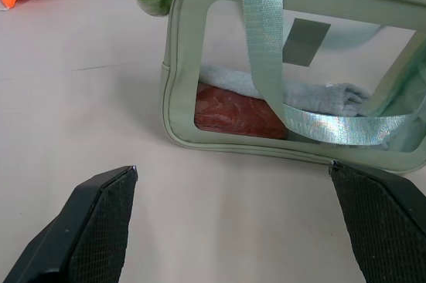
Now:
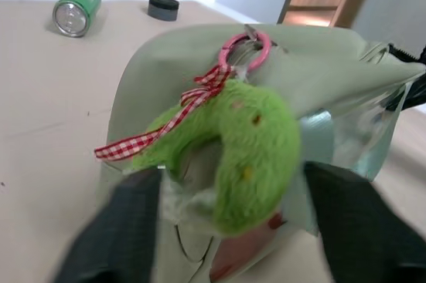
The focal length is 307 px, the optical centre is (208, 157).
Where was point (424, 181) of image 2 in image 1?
out of view
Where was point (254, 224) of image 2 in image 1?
moved
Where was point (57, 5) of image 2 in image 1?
out of view
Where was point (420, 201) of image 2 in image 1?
out of view
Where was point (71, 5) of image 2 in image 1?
out of view
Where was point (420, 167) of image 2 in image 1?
out of view
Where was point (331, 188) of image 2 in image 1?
on the gripper
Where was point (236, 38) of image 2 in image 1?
out of view
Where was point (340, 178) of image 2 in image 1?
on the gripper
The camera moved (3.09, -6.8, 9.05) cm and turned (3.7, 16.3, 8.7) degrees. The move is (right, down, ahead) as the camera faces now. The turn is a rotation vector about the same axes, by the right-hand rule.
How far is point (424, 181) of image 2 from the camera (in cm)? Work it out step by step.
Same point in image 1: out of view, so can't triangulate
Depth ≈ 38.8 cm
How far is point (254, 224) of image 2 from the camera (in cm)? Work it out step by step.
Same point in image 1: it moved, so can't triangulate
Depth ≈ 9.5 cm
